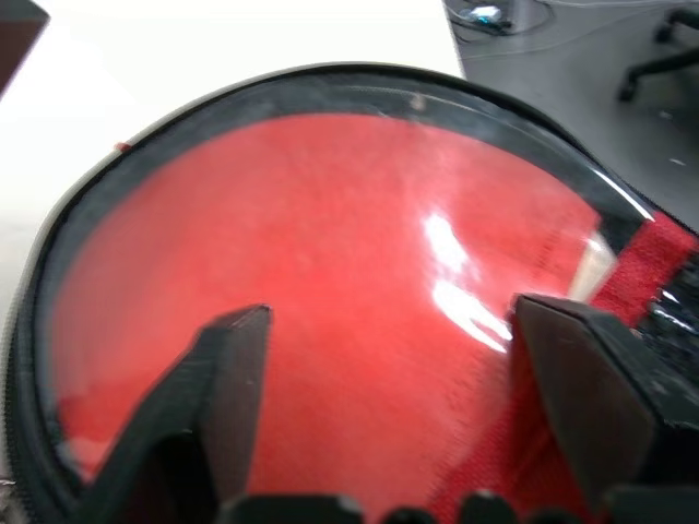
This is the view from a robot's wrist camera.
Which one is farther, camera-wise: the spot at (166,155) or the table tennis paddle at (327,294)?
Options: the table tennis paddle at (327,294) | the spot at (166,155)
the spot at (166,155)
Estimate depth: the spot at (544,218).
Options: 0.266 metres | 0.122 metres
0.122 metres
Do you think the spot at (642,211) or the spot at (25,491) is closer to the camera?
Options: the spot at (25,491) | the spot at (642,211)
the spot at (25,491)
What's the depth to the spot at (494,471)?
Options: 0.023 metres | 0.090 metres | 0.046 metres
0.090 metres
Estimate how far from the lens the spot at (36,456) is.
Options: 0.178 metres | 0.082 metres
0.082 metres
Estimate depth: the spot at (346,360).
Options: 0.303 metres | 0.106 metres | 0.150 metres | 0.213 metres
0.106 metres
Straight-line distance, the table tennis paddle at (327,294) to the spot at (642,211)?
Options: 0.175 metres | 0.091 metres
0.091 metres
